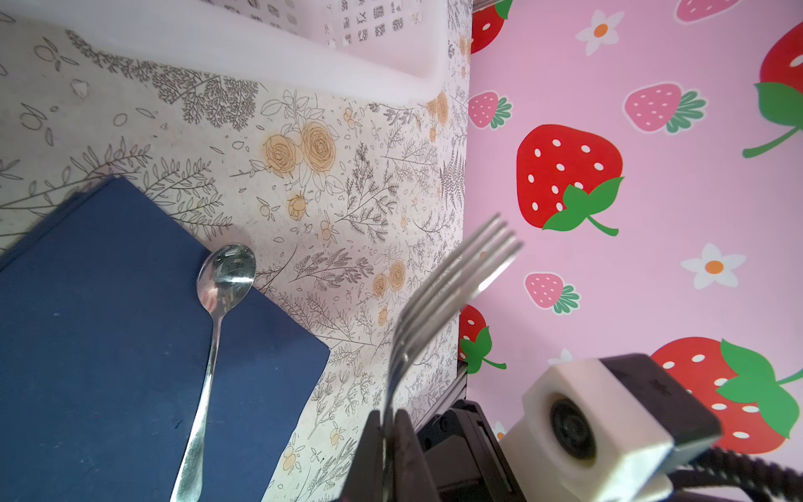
For the spoon at (x=220, y=304) to come early in a sideways sweep across the picture, which side should the sweep start on, right or left?
Answer: left
A crop window is centered on the spoon at (x=220, y=304). To re-center it on the fork at (x=438, y=295), which way should it slide, left or right?
Answer: right
